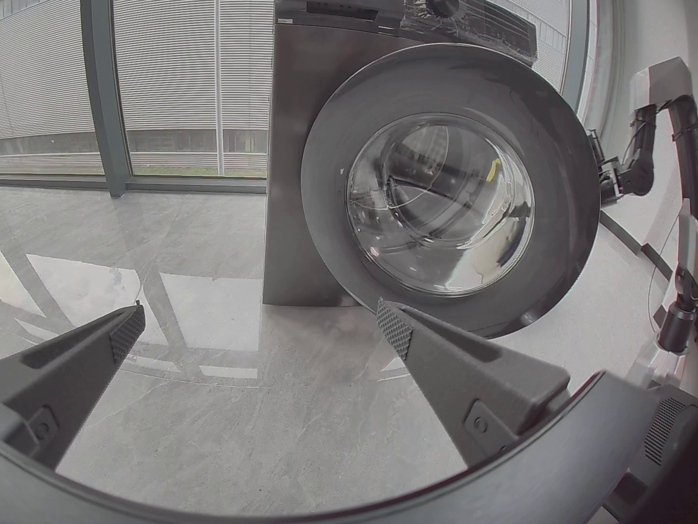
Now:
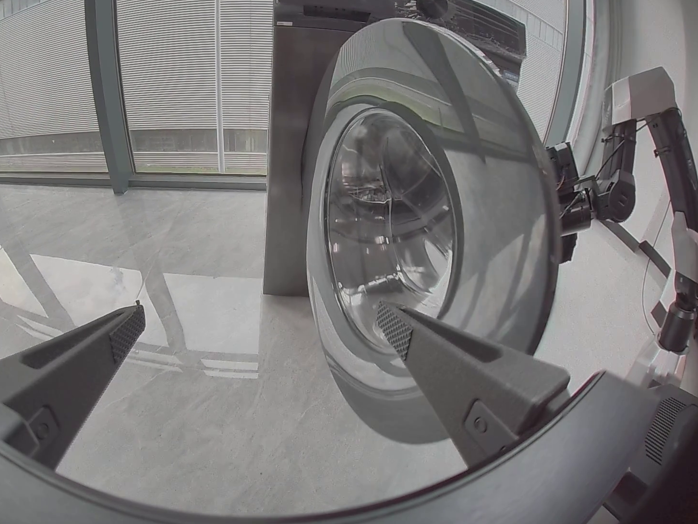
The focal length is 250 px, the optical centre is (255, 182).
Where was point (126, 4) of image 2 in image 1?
[125, 4]
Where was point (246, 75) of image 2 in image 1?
[246, 75]
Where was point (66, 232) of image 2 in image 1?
[62, 236]
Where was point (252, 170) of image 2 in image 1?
[252, 172]
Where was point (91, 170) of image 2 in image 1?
[88, 172]
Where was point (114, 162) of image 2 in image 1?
[110, 164]
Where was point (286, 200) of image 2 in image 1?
[286, 205]
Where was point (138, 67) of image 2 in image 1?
[138, 67]
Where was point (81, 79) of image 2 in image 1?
[79, 80]
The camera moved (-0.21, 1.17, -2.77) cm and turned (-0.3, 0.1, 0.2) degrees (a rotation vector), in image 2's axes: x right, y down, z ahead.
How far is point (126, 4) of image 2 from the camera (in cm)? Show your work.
Same point in image 1: (125, 4)
Lens distortion: too large to triangulate
Estimated depth ~ 97.0 cm
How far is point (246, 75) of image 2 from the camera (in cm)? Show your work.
Same point in image 1: (246, 75)
Lens distortion: small
Corrected for the turn = (246, 75) rotated by (0.3, -0.1, -0.2) degrees = (245, 73)
Shift in y = 73 - 75 = -2 px, too small to triangulate
Estimated depth ~ 113.1 cm
